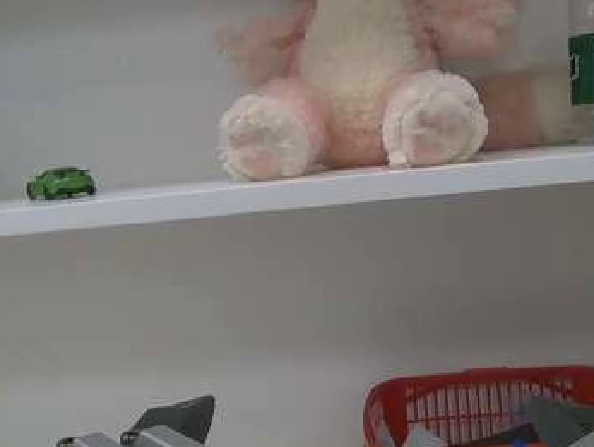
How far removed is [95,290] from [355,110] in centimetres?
36.8

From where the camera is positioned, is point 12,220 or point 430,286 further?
point 430,286

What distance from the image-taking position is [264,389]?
2.372ft

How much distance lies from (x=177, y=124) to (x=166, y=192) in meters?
0.231

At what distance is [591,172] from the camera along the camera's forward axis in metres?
0.427

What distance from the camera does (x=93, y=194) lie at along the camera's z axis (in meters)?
0.560

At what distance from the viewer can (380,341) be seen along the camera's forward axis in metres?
0.701

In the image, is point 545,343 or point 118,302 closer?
point 545,343

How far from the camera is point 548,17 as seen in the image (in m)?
0.634

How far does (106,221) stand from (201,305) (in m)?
0.264

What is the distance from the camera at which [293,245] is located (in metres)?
0.699

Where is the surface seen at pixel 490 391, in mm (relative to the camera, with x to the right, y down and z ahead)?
(201, 175, 682)

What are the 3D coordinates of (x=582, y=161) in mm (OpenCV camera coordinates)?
(185, -40, 426)

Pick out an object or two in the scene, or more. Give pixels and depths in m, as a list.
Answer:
- plush toy (362, 24): 0.538 m

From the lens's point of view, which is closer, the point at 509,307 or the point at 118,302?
the point at 509,307

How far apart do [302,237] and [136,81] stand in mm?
229

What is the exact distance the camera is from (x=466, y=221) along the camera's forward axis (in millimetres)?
673

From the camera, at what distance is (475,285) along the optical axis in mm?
681
